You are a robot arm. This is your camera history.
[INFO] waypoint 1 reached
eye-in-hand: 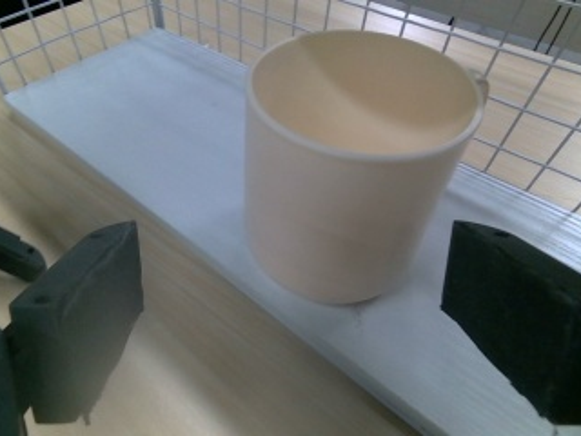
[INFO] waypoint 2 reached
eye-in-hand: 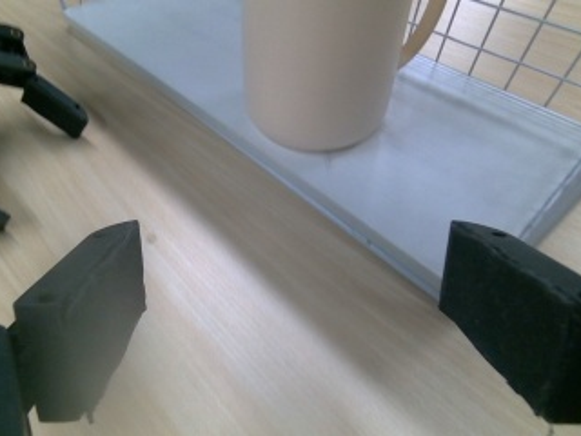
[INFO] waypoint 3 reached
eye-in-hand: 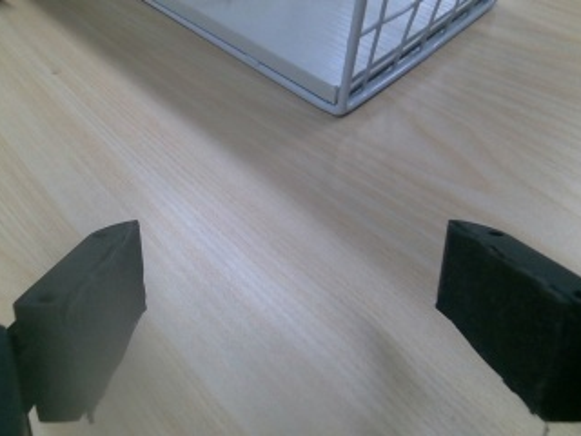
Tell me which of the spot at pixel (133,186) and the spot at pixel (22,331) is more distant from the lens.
the spot at pixel (133,186)

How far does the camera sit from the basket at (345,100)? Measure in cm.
roughly 18.2 cm

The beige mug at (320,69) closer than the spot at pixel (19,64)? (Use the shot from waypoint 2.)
yes

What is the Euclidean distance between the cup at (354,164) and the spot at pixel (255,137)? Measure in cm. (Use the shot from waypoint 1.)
roughly 3.8 cm

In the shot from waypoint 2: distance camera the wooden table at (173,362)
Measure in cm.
roughly 16.6 cm

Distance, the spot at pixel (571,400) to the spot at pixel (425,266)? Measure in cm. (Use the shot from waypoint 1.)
roughly 13.5 cm

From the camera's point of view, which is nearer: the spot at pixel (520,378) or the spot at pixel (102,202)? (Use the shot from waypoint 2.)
the spot at pixel (520,378)

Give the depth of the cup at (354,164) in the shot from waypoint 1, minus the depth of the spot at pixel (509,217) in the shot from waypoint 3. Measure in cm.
-4.0 cm

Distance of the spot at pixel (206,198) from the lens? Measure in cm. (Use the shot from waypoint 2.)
roughly 22.4 cm

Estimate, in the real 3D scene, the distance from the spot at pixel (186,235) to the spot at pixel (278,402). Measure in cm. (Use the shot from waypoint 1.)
roughly 9.4 cm

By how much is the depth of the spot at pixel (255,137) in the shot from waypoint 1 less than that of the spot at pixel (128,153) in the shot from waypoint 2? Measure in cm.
10.8 cm

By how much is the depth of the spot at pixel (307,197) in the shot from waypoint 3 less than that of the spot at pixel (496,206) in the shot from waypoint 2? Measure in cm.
4.6 cm

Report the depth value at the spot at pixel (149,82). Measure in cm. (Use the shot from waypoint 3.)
roughly 20.3 cm

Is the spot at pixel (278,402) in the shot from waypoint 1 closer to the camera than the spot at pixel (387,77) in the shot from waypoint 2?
yes

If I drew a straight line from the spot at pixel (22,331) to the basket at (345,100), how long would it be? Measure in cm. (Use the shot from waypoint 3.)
roughly 15.7 cm

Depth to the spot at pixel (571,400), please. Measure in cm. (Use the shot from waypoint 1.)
roughly 7.2 cm

